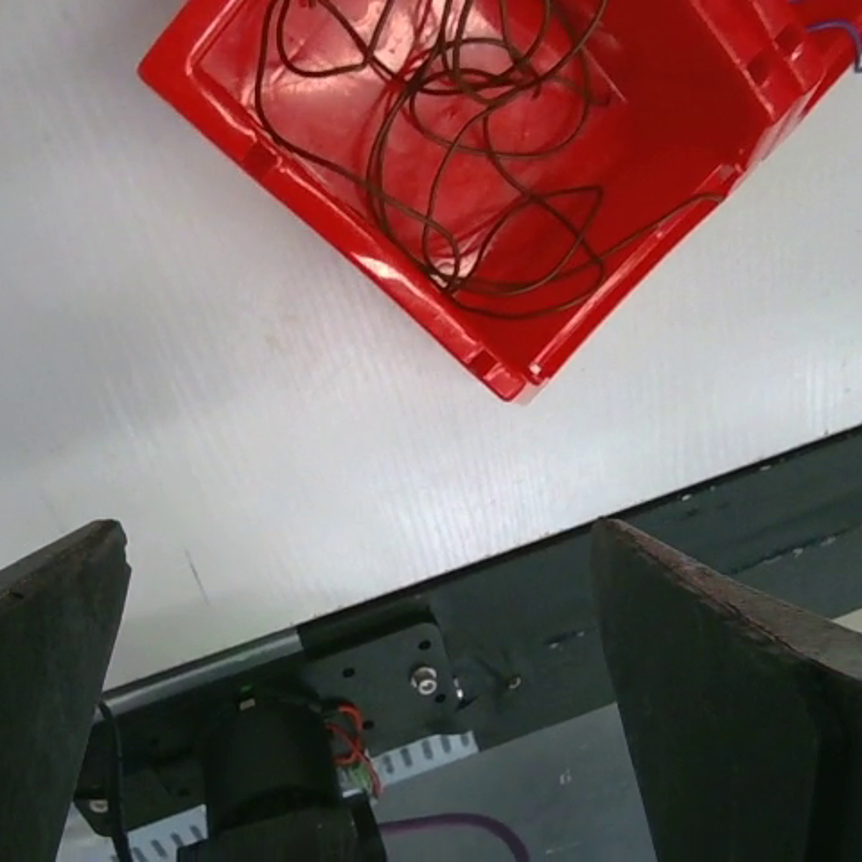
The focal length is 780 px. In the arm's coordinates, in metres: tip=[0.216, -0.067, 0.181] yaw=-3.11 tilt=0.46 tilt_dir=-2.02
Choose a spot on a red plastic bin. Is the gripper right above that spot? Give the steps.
Red plastic bin: pixel (503, 142)
Going straight down, the gripper lands at: (270, 291)
Offset right in the picture ≈ 0.087 m
Offset up in the picture ≈ 0.052 m
Picture right, in the arm's axes = (cos(yaw), sin(yaw)) = (cos(-3.11), sin(-3.11)) = (-1.000, -0.032)
Picture up, in the arm's axes = (-sin(yaw), cos(yaw)) = (0.032, -1.000)
Move = offset right × picture right + offset up × picture up = 0.087 × (-1.000, -0.032) + 0.052 × (0.032, -1.000) = (-0.085, -0.055) m
Target = tip + move = (0.216, -0.067) + (-0.085, -0.055) = (0.131, -0.122) m
Length of the move = √((-0.085)² + (-0.055)²) = 0.101 m
Lined up (within 0.02 m)? 0.101 ≥ 0.02, so no
